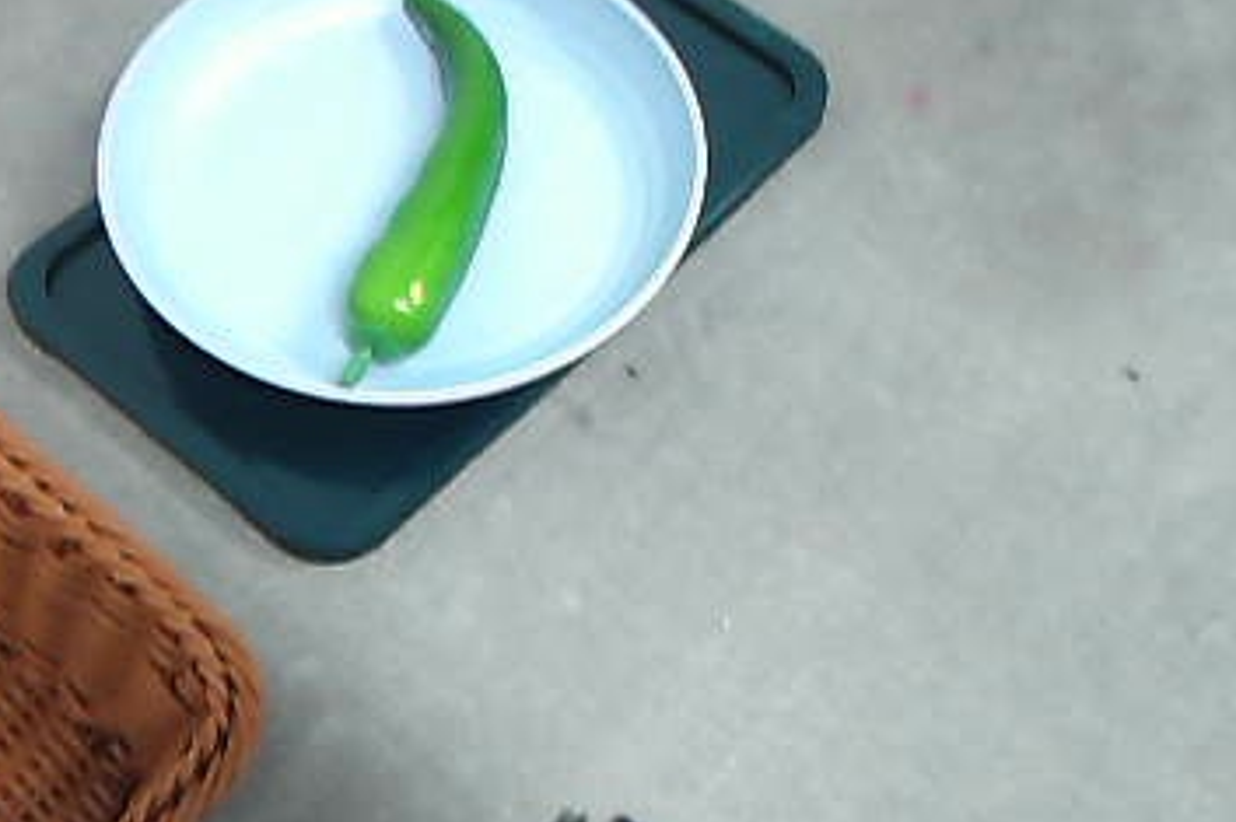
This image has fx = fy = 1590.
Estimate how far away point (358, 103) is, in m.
0.571
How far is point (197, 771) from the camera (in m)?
0.397
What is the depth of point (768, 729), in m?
0.467
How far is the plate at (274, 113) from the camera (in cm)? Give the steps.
Real size: about 20.3 cm
Edges: (99, 167), (705, 167)
Size in pixels = 705 - 99 = 606 px
Distance from the camera = focal length * real size / size in pixels = 1590 * 20.3 / 606 = 53.3 cm
